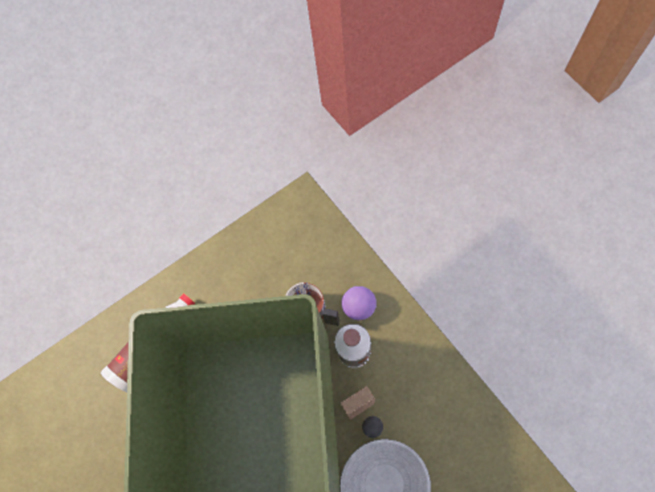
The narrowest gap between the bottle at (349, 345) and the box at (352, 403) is 5 centimeters.
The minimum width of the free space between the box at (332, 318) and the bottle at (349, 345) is 3 centimeters.
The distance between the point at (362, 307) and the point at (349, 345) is 12 centimeters.
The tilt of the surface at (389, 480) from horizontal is 0°.
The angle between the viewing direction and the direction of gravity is 21°.
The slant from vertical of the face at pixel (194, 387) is 90°.
